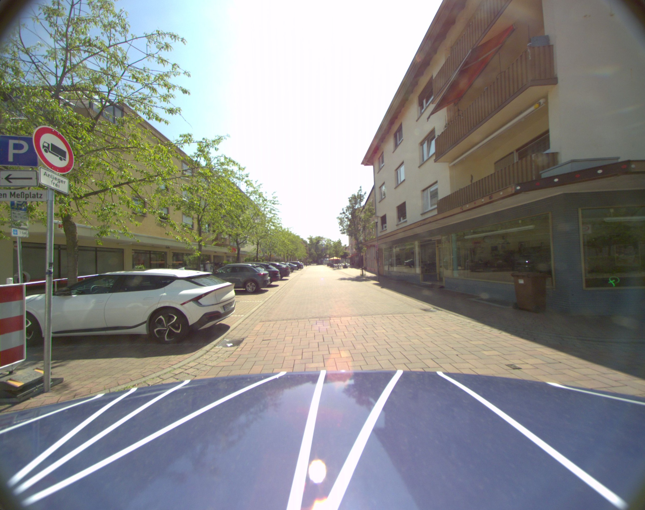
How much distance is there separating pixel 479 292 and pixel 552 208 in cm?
391

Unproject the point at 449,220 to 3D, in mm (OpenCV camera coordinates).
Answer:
(4770, -1396, 8617)

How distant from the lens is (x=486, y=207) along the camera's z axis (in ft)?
21.3

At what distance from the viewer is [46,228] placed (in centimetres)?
888

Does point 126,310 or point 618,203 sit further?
point 618,203

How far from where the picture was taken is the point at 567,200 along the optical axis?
577cm

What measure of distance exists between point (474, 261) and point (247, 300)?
514 inches

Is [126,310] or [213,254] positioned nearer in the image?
[126,310]

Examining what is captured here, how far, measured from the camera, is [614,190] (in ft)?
17.7

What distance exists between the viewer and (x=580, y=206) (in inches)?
228

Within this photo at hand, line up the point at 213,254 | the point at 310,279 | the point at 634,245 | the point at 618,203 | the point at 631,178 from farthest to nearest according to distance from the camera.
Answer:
1. the point at 213,254
2. the point at 310,279
3. the point at 634,245
4. the point at 618,203
5. the point at 631,178

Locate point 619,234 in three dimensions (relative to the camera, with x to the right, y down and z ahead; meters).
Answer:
(13.05, -1.00, 9.99)

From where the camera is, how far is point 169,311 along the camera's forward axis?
181 inches

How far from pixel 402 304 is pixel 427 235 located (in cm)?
566

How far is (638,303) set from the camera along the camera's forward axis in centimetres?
569

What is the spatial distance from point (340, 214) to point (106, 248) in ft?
61.3

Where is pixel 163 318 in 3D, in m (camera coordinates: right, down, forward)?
(-3.25, 1.25, 4.60)

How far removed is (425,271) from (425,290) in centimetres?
365

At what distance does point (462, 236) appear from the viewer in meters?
11.3

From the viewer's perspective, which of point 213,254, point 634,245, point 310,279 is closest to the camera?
point 634,245

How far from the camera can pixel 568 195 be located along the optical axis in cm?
569

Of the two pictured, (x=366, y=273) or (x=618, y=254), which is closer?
(x=618, y=254)

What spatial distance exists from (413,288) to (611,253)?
7631 millimetres
